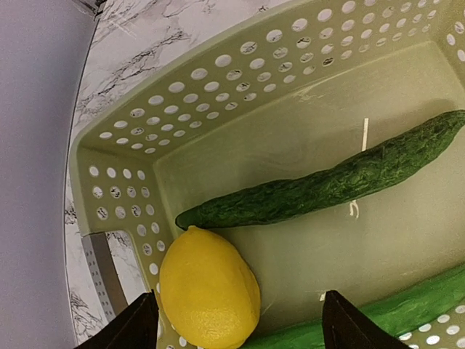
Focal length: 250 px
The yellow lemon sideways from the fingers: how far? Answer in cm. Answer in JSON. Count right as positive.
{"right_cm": -1.7}

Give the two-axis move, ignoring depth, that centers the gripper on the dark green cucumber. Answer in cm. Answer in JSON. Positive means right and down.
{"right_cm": 5.1, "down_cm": -2.7}

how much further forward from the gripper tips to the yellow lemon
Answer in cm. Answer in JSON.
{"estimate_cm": 3.2}

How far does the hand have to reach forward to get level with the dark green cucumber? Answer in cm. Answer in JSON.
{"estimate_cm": 5.9}

